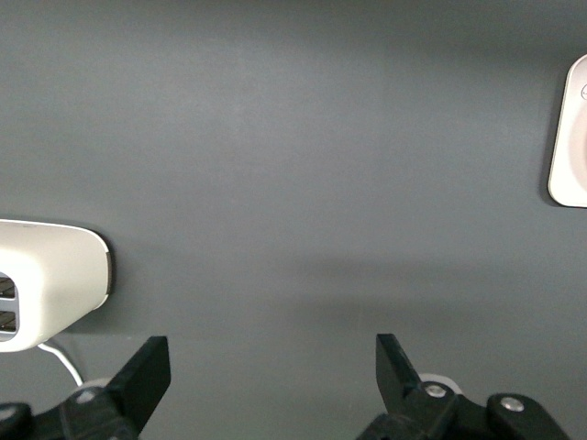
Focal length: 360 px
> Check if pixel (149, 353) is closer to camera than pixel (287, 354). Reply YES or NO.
YES
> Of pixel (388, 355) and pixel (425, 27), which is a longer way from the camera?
Pixel (425, 27)
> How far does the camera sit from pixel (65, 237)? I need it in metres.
0.500 m
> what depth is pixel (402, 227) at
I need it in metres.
0.551 m
